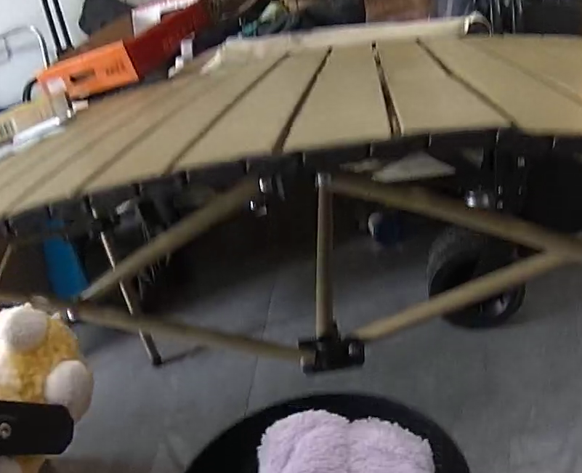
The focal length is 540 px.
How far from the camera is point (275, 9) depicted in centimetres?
96.1

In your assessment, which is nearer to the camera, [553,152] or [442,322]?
[553,152]

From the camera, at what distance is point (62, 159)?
0.422m

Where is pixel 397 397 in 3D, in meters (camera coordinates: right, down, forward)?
(0.164, 0.245, 0.794)

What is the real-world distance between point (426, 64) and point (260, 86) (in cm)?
15.8

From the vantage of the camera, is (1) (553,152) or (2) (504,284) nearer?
(1) (553,152)

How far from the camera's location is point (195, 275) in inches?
51.69

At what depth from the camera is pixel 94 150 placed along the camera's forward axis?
41.5 centimetres

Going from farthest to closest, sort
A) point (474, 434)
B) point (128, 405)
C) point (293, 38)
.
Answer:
point (128, 405)
point (293, 38)
point (474, 434)

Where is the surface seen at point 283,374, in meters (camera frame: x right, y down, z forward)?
(-0.015, 0.234, 0.899)

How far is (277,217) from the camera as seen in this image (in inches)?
60.10

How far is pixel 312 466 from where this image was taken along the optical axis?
0.384ft

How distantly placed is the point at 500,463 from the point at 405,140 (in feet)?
1.823

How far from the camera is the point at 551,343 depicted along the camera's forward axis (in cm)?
83.1

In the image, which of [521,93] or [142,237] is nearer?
[521,93]

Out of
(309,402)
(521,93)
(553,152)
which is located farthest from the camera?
(309,402)

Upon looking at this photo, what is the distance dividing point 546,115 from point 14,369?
0.925 feet

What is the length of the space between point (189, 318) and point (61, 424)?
0.975 metres

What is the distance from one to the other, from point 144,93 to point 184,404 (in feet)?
1.683

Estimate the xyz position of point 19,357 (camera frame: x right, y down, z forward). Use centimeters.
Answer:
(-10.5, 4.1, 18.6)

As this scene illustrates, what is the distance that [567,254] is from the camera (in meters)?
0.344

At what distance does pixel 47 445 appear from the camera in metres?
0.161

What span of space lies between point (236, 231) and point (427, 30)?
87.0cm
